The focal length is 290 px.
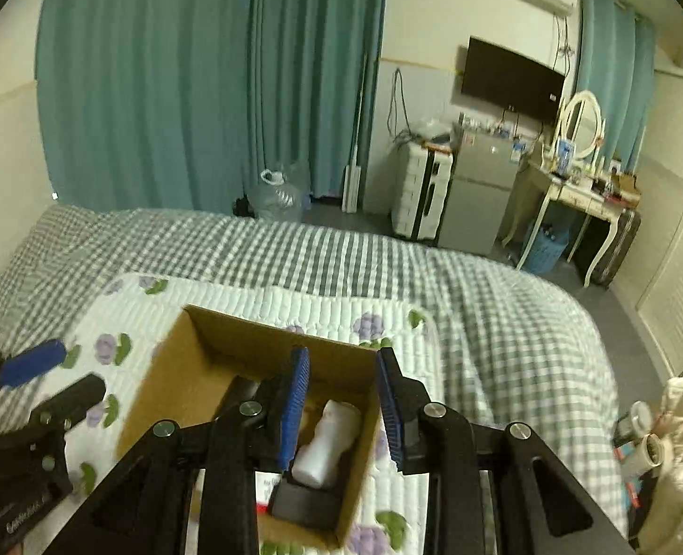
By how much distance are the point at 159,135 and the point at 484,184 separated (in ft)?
5.898

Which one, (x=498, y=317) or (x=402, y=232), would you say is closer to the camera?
(x=498, y=317)

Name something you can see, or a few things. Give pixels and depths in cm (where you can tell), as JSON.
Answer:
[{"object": "water jug", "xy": [277, 194]}, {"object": "small fridge", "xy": [477, 189], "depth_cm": 156.5}, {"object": "white bottle", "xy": [326, 443], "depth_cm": 25.0}, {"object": "box", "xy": [230, 340], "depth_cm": 30.8}, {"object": "green checked cover", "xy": [484, 302], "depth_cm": 41.2}, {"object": "dressing table", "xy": [578, 194], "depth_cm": 130.9}]

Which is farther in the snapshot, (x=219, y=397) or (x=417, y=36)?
(x=417, y=36)

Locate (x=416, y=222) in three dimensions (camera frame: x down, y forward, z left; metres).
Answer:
(-0.341, 1.751, -0.471)

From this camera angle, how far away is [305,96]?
5.867 ft

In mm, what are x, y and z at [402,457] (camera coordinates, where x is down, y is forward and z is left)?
(48, 66, -16)

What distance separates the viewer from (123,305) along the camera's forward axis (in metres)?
0.372

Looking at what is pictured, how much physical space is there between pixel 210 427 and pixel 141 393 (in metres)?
0.220

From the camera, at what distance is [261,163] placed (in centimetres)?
208.9

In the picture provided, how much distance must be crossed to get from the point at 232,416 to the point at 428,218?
1.784m

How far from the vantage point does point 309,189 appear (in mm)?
2019

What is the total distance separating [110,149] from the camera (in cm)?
81.6

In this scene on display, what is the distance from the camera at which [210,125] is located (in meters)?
1.445

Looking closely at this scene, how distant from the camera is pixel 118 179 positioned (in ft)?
2.998

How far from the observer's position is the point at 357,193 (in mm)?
2151

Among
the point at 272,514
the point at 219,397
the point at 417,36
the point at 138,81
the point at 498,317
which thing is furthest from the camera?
the point at 417,36

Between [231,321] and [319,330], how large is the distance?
142mm
